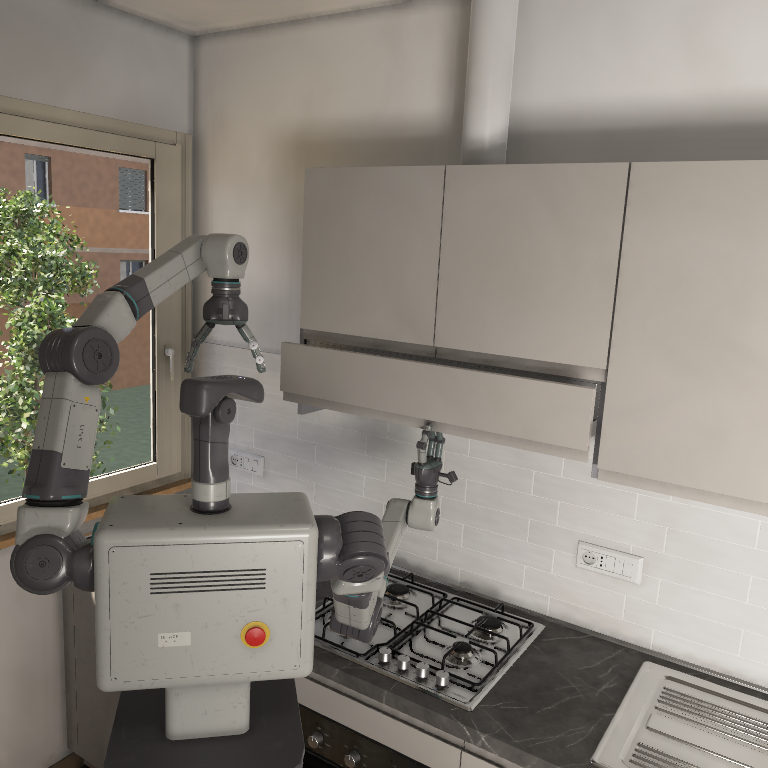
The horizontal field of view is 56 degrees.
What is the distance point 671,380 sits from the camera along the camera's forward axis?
61.38 inches

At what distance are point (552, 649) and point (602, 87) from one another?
5.005ft

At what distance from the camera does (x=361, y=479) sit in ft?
8.145

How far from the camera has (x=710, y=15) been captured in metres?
1.734

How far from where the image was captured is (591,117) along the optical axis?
191.6 cm

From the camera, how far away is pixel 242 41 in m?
2.529

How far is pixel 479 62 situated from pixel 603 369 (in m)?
0.876

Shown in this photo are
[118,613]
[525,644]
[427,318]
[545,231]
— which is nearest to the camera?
[118,613]

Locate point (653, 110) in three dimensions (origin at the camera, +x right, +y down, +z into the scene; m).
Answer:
(0.687, -0.697, 1.831)

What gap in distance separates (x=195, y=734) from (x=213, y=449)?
1.593ft

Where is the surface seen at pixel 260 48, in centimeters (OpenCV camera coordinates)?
(-42.8, -116.2, 248.9)

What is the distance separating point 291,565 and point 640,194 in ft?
3.485

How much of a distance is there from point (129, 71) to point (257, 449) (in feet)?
4.591

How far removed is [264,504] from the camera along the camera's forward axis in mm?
1244

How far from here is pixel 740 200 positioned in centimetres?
144.3

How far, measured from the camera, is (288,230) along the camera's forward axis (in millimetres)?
2526

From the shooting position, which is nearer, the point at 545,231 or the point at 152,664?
the point at 152,664

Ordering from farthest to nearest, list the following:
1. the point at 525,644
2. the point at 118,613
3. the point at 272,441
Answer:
1. the point at 272,441
2. the point at 525,644
3. the point at 118,613

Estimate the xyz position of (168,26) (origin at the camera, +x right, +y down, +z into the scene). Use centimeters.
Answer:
(-76.5, -126.9, 255.0)

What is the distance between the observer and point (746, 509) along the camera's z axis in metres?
1.524

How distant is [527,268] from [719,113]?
615 millimetres

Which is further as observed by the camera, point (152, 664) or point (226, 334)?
point (226, 334)

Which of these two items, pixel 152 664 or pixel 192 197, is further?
pixel 192 197
